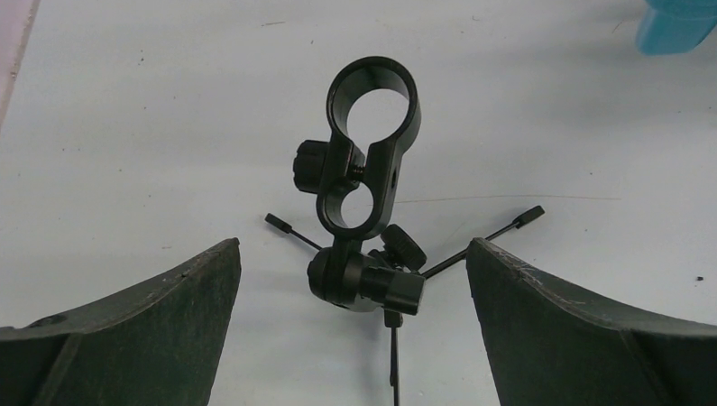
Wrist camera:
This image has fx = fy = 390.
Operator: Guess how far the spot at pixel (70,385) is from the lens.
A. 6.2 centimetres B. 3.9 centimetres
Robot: A. 6.2 centimetres
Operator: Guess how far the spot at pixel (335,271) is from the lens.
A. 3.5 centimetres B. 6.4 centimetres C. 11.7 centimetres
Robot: C. 11.7 centimetres
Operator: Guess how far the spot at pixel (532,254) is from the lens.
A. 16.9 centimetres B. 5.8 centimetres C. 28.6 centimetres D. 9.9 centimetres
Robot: C. 28.6 centimetres
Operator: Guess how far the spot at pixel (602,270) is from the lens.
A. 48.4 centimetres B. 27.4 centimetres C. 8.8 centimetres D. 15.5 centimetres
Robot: B. 27.4 centimetres
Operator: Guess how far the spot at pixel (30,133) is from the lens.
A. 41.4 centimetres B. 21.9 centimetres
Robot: A. 41.4 centimetres
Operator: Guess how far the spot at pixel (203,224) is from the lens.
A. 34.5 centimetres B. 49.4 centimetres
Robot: A. 34.5 centimetres
